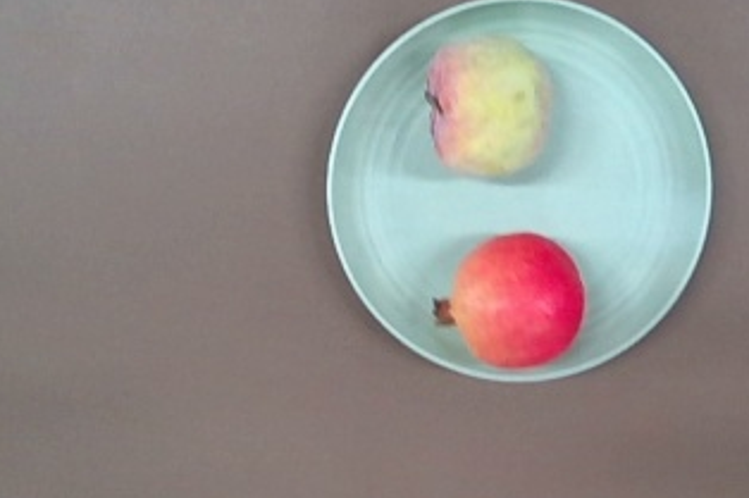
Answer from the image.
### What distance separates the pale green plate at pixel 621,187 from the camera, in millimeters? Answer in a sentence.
Measured from the camera, the pale green plate at pixel 621,187 is 565 millimeters away.

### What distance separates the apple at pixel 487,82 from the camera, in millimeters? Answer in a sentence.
Measured from the camera, the apple at pixel 487,82 is 485 millimeters away.

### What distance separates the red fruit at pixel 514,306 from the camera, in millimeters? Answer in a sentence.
Measured from the camera, the red fruit at pixel 514,306 is 519 millimeters away.

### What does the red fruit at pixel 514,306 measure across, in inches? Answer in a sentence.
The span of the red fruit at pixel 514,306 from edge to edge is 3.1 inches.

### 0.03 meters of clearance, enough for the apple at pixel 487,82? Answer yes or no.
no

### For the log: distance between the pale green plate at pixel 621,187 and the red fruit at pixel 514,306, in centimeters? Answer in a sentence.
The pale green plate at pixel 621,187 and the red fruit at pixel 514,306 sit about 10.9 centimeters from each other.

